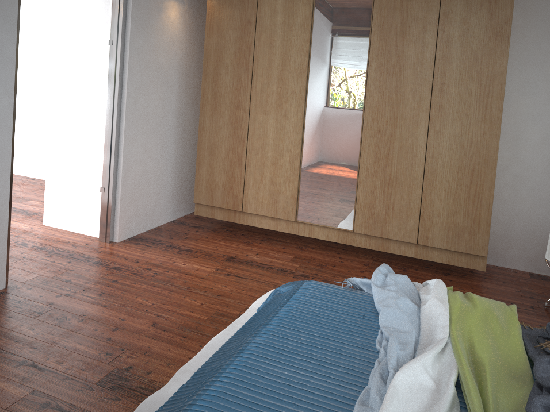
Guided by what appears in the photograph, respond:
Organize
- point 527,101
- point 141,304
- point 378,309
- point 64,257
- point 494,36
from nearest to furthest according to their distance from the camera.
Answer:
point 378,309
point 141,304
point 494,36
point 64,257
point 527,101

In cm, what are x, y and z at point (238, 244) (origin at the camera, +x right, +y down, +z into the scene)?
(-28, 28, 393)

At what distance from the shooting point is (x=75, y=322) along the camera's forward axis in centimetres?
260

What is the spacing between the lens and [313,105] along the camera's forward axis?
3.61 meters

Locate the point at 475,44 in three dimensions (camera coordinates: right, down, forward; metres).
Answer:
(1.29, -1.03, 3.12)

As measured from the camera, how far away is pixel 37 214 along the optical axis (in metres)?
4.26

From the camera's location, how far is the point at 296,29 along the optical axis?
3.52 metres

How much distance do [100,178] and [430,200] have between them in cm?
234

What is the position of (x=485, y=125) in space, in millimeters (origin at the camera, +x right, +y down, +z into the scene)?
(1356, -515, 3205)

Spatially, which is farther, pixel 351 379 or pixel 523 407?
pixel 351 379

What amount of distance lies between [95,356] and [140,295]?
2.10 ft

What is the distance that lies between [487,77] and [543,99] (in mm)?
725

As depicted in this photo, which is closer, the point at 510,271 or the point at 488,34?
the point at 488,34

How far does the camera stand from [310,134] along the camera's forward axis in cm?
366

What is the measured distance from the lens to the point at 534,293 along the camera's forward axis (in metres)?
3.47

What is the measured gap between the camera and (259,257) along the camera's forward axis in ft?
12.1

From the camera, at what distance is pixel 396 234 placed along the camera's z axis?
11.7 feet

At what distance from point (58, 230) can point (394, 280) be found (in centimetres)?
266

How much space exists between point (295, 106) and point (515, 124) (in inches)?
63.9

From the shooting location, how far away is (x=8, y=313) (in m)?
2.62

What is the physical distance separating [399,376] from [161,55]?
2993 millimetres

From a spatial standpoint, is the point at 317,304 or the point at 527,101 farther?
the point at 527,101

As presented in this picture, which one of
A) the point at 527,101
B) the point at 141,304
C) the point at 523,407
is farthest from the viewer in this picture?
the point at 527,101
